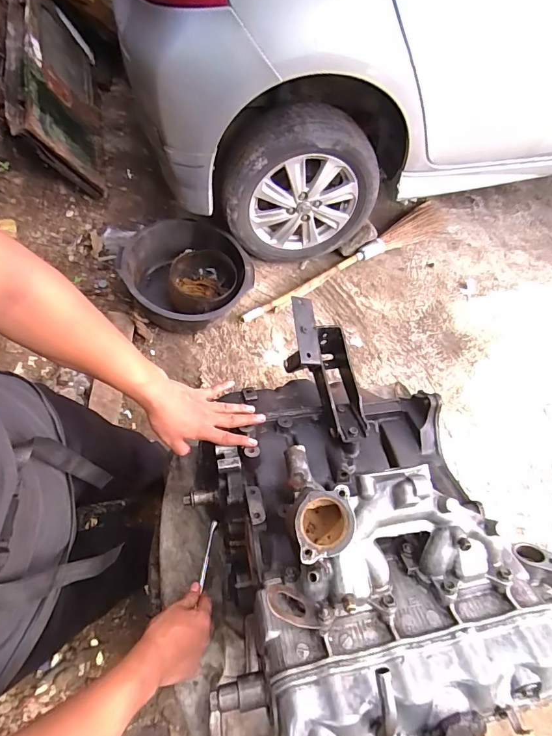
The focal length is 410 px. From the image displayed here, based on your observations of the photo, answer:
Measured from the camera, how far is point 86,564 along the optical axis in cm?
46.5

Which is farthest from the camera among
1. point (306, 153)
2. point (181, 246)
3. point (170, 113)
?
point (181, 246)

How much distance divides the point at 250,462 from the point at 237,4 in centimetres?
113.5

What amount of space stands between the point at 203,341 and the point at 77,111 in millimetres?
1168

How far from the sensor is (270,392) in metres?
0.716

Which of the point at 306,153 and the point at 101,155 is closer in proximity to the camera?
the point at 306,153

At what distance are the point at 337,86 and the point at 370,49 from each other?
21.3 cm

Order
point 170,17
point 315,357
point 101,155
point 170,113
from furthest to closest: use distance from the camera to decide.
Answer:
point 101,155, point 170,113, point 170,17, point 315,357

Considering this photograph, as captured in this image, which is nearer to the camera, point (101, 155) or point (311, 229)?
point (311, 229)

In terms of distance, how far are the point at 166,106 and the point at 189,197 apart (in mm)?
273

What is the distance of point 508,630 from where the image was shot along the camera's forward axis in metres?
0.427

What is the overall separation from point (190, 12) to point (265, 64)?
0.681ft

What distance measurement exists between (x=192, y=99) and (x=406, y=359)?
1097 mm

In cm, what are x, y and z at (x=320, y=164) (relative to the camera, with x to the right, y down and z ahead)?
(14.6, -66.2, 132.9)

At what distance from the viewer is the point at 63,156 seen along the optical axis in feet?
4.744

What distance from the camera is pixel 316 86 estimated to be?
1.313 m

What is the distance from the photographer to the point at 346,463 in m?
0.581

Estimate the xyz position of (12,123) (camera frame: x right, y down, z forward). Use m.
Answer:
(-0.874, -0.808, 1.350)

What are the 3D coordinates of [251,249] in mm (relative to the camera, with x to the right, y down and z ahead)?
(-96, -457, 1576)

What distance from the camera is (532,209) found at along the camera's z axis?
190.3cm

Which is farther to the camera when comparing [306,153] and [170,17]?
[306,153]

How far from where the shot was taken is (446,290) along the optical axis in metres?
1.681

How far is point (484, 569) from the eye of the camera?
1.481ft
